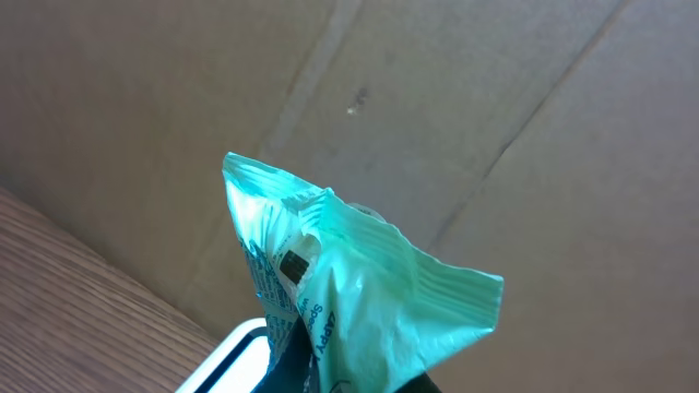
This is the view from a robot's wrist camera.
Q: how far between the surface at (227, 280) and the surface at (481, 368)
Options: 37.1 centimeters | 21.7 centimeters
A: 21.7 centimeters
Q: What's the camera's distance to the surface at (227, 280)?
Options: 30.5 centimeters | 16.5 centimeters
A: 30.5 centimeters
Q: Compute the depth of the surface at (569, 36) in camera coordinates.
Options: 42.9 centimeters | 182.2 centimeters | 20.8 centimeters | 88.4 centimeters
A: 20.8 centimeters
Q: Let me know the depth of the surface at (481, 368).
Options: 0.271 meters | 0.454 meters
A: 0.271 meters
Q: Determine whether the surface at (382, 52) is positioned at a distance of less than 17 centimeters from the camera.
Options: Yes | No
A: No
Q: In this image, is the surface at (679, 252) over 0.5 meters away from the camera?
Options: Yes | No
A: No
